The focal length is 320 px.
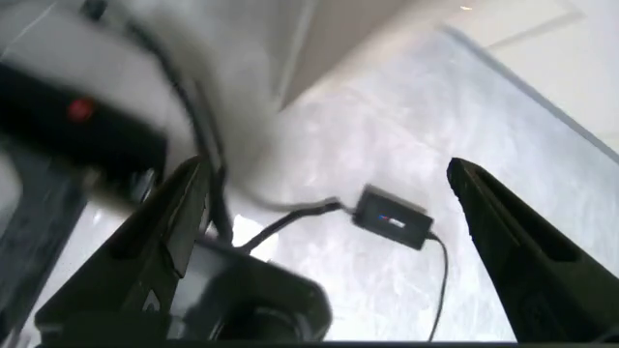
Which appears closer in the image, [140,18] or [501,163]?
[140,18]

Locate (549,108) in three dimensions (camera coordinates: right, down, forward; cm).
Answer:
(74.1, -19.7, 96.0)

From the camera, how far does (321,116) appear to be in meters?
0.791

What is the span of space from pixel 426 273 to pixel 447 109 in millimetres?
468

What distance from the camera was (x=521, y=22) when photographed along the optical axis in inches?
25.30

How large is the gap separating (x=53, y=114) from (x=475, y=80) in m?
0.962

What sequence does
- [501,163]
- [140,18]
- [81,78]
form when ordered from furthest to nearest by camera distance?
1. [501,163]
2. [140,18]
3. [81,78]

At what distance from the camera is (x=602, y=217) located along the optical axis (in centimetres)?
103.2

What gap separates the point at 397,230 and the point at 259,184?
1.254ft

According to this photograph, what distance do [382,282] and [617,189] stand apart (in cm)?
87.4

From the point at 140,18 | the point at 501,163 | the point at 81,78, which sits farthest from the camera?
the point at 501,163

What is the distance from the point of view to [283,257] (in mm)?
807

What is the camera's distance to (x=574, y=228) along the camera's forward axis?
3.313ft

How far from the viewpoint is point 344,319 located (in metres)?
0.860

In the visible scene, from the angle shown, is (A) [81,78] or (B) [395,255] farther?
(B) [395,255]

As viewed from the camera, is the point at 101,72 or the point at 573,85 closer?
the point at 101,72

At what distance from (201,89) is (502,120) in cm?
84.1

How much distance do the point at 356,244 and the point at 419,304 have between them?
278mm

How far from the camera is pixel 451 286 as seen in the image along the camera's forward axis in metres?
0.925

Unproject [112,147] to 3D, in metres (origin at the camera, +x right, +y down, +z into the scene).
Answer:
(-0.303, -0.039, 0.485)

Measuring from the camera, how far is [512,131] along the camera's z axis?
3.068 feet

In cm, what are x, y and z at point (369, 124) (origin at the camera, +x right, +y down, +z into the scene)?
(16.0, -12.7, 82.2)

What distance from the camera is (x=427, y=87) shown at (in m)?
0.853
